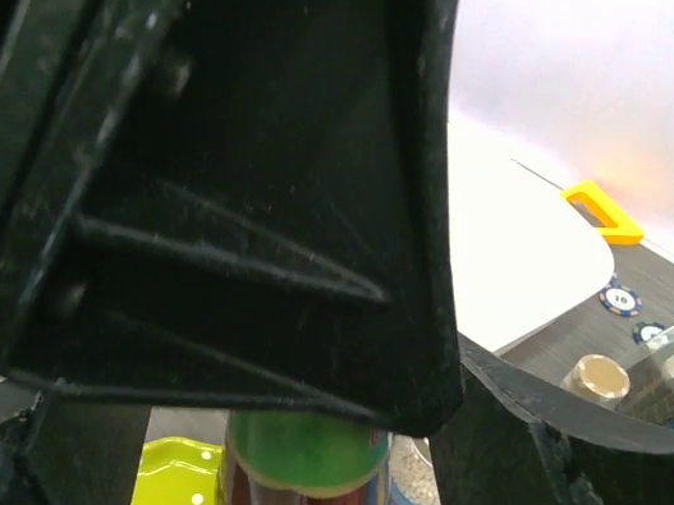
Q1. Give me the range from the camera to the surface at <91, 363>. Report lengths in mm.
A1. Around 65mm.

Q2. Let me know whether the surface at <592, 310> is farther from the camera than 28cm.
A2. Yep.

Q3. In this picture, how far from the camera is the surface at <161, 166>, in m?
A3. Around 0.06m.

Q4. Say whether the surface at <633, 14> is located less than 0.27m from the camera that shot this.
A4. Nope.

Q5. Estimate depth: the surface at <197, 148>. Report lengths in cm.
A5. Around 6cm.

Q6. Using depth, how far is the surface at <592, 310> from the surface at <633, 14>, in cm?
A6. Around 30cm.

